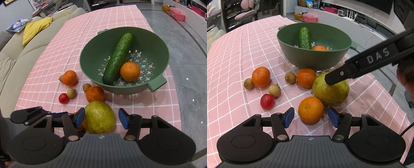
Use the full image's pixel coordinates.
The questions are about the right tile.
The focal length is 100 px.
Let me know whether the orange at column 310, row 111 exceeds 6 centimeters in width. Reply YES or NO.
NO.
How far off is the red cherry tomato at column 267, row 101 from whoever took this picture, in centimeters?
16.2 centimeters.
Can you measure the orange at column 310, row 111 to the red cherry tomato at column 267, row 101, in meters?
0.084 meters.
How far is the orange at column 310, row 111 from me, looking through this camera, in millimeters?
134 millimeters.
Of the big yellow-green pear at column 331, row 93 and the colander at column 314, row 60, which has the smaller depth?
The big yellow-green pear.
